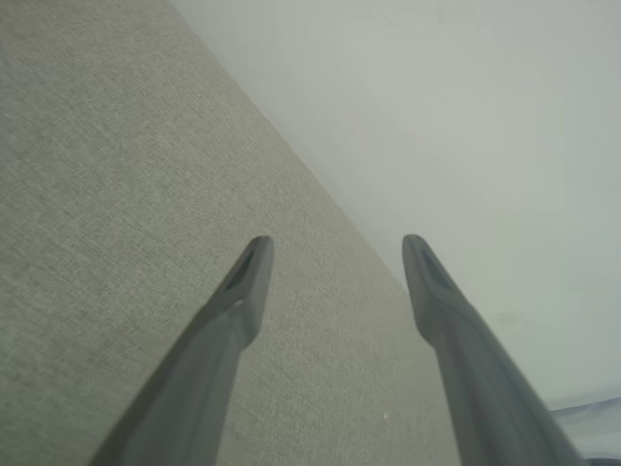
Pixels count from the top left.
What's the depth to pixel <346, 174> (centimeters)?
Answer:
65.0 centimeters.
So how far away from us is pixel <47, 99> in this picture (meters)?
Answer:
0.194 meters.
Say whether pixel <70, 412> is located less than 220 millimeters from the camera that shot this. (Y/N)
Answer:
Y.
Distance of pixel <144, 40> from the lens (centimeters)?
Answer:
28.5 centimeters.
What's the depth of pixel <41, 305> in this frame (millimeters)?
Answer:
156 millimeters.
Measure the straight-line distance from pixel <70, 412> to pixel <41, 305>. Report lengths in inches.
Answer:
1.9 inches.
